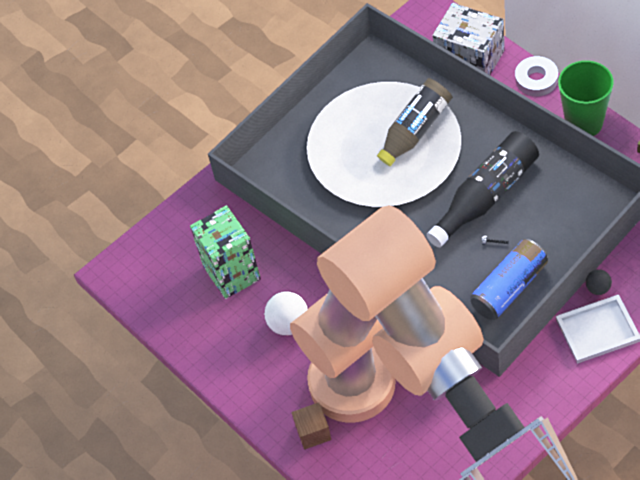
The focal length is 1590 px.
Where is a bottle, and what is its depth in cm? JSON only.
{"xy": [486, 185], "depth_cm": 251.8}
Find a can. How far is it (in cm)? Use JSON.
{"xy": [509, 279], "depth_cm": 242.6}
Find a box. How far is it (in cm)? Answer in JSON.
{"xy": [472, 36], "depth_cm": 265.6}
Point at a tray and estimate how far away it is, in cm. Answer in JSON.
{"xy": [598, 329], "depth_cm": 242.0}
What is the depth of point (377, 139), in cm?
265.7
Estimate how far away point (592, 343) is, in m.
2.41
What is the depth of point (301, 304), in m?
2.44
